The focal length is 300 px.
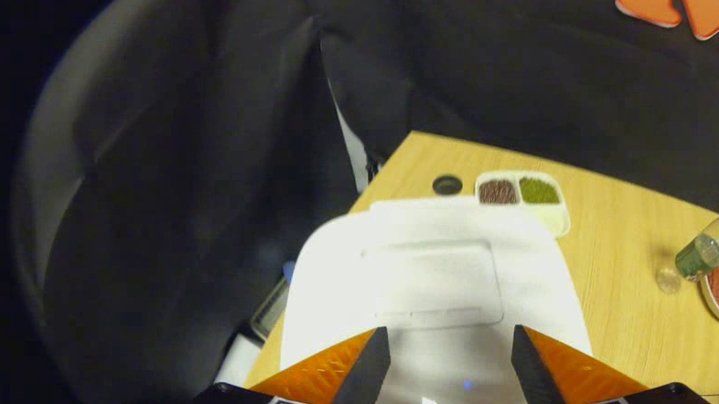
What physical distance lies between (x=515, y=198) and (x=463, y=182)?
0.376 ft

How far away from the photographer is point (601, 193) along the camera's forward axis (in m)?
0.417

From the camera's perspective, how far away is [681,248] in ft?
0.893

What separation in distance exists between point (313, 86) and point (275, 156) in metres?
0.263

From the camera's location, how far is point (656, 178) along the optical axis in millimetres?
373

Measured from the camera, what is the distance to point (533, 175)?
1.512ft

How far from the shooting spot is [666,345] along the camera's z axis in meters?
0.196

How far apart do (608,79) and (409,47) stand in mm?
474

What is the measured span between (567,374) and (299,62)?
2.920 ft

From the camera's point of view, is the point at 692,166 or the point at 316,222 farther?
the point at 316,222

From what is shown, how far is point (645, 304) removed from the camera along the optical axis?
258 mm

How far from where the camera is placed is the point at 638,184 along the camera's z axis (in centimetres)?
41.7

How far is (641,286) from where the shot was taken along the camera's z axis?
11.02 inches

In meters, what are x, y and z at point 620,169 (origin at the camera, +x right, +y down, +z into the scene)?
(0.537, -0.094, 0.431)

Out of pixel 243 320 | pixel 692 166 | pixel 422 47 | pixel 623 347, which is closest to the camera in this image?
pixel 623 347

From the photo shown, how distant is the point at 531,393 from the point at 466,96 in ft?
2.189

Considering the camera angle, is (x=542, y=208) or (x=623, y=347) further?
(x=542, y=208)

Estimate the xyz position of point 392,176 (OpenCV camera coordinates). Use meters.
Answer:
(0.065, -0.057, 0.580)

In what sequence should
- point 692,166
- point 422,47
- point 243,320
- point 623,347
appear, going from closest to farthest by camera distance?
point 623,347, point 692,166, point 422,47, point 243,320

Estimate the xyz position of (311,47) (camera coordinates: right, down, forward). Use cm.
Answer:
(-17.6, -50.3, 74.6)

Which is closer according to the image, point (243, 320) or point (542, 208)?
point (542, 208)

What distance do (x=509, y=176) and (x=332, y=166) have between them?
0.716 meters

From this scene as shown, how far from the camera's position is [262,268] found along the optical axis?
3.015ft
